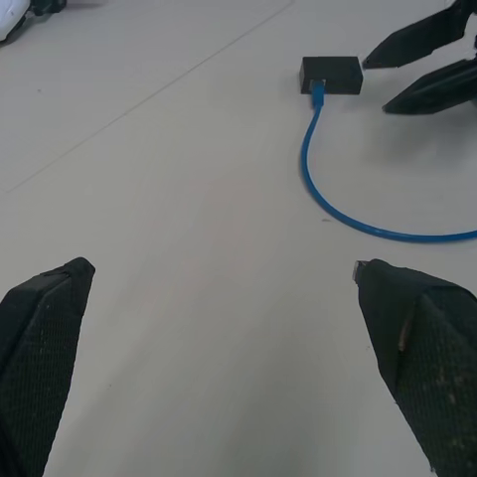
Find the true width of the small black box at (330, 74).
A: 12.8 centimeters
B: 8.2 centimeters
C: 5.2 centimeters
C
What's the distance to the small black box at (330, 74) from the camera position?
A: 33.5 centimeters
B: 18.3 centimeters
A
